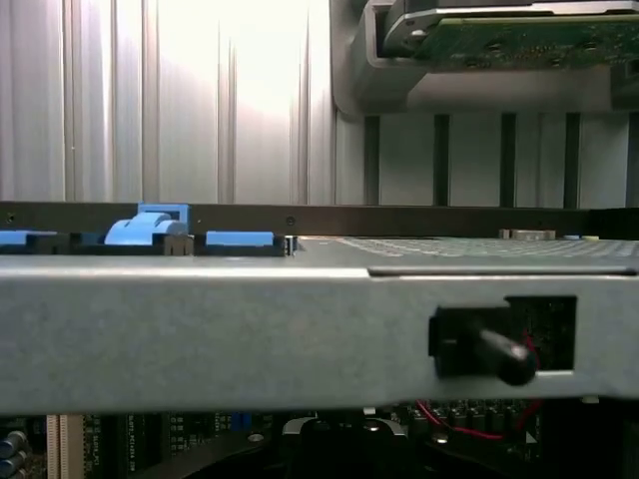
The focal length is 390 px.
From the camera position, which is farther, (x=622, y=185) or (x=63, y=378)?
(x=622, y=185)

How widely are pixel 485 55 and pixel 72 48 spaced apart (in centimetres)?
19.7

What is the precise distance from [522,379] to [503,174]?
207 mm

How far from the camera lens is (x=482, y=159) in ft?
0.720

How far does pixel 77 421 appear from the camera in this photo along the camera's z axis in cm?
18.9

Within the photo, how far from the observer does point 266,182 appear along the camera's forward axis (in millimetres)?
202

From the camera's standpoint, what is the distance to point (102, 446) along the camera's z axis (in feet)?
0.639

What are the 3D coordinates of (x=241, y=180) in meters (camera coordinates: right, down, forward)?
(-0.039, -0.033, 0.200)

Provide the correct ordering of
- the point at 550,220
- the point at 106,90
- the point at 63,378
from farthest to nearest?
the point at 550,220 > the point at 106,90 > the point at 63,378

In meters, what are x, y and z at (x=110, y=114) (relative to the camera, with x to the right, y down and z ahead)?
(-0.103, -0.064, 0.193)

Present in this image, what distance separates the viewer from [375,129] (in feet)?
0.695

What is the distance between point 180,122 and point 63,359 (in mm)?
173

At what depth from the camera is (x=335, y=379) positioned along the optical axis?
0.048 m

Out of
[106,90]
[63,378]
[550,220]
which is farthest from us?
[550,220]

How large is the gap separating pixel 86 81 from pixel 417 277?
209mm

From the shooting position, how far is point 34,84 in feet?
0.623

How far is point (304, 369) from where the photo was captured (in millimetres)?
47

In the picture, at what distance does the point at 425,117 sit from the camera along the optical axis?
215 mm

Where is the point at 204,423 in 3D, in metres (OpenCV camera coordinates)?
(-0.058, 0.092, 0.199)

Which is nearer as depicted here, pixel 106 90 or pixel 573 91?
pixel 106 90

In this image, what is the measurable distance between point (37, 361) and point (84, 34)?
205mm

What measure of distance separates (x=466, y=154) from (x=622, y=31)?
8.2 centimetres

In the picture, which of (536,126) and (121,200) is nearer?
(121,200)
